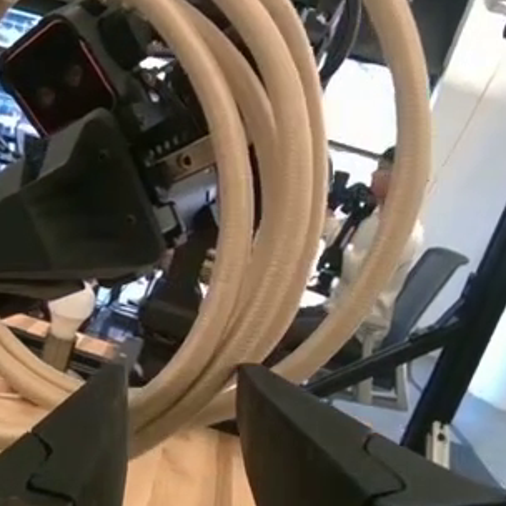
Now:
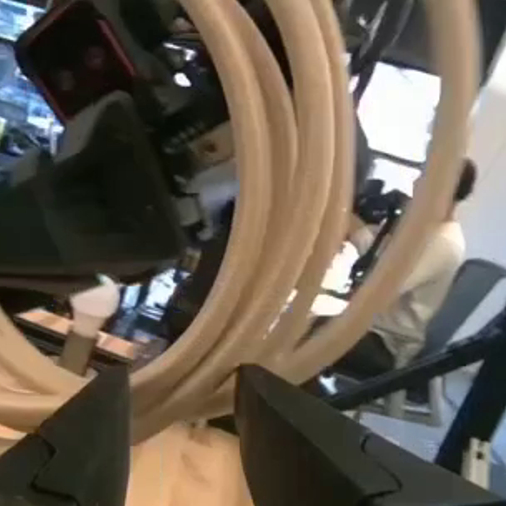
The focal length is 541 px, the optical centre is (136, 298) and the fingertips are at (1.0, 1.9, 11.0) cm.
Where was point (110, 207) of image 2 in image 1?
[94, 216]
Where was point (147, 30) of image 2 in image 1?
[124, 51]
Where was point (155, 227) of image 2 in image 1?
[137, 235]
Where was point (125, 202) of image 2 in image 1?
[108, 211]
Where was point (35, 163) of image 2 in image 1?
[21, 174]
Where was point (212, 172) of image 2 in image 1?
[185, 182]
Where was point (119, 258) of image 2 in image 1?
[103, 264]
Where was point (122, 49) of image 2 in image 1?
[100, 68]
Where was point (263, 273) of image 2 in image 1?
[253, 279]
